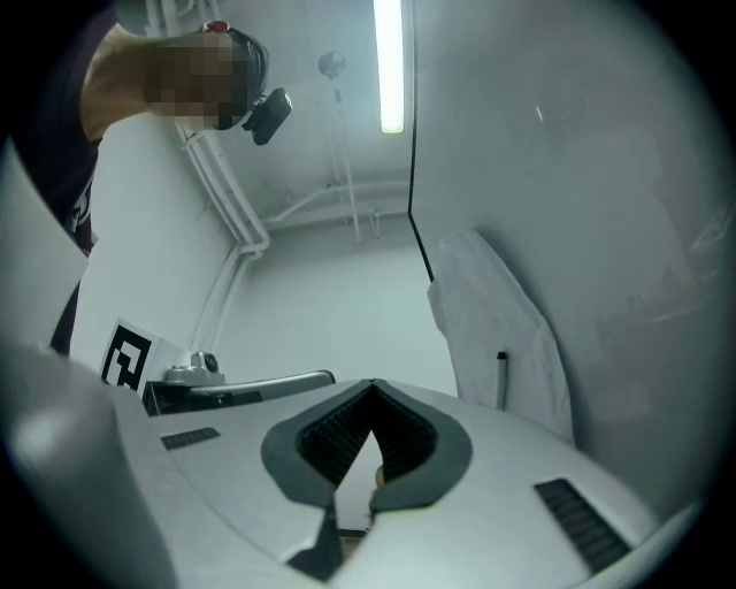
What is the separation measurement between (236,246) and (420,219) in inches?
87.57

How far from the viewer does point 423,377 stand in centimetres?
125.9

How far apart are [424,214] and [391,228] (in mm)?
2129

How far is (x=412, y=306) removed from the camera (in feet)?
5.377

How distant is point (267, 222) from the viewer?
1911 millimetres

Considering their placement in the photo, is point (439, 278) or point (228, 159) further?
point (228, 159)

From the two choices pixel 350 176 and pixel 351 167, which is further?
pixel 351 167

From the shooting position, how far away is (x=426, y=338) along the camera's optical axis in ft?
4.735

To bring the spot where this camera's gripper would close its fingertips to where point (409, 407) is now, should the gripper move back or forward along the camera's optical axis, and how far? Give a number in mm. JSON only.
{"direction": "back", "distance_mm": 34}

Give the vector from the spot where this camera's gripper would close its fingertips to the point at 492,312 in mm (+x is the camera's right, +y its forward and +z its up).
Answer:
(135, 52, 34)

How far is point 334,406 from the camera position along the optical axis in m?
0.076

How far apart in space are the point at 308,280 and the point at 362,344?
97.9cm

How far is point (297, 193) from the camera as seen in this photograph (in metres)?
2.175

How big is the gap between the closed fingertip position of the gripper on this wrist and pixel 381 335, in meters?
1.433

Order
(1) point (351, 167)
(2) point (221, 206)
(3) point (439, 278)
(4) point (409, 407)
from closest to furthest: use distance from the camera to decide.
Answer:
(4) point (409, 407) → (3) point (439, 278) → (2) point (221, 206) → (1) point (351, 167)

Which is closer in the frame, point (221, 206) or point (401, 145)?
point (221, 206)

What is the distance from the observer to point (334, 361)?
138.6cm

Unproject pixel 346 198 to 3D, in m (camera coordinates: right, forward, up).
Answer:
(-0.320, 2.239, 1.331)

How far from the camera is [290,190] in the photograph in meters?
2.115

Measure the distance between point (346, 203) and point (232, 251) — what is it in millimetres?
1558

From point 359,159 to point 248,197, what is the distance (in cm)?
163.3

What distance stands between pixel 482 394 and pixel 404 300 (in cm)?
151.6

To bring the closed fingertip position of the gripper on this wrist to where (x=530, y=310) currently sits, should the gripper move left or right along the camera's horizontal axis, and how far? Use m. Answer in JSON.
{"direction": "right", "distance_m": 0.133}

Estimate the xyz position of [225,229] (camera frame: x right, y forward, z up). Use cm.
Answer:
(-168.4, 163.3, 75.6)

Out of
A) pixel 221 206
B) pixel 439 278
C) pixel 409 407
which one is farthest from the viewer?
pixel 221 206

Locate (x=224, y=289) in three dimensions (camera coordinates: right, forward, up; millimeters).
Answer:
(-1594, 1596, 51)

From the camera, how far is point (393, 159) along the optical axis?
1901mm
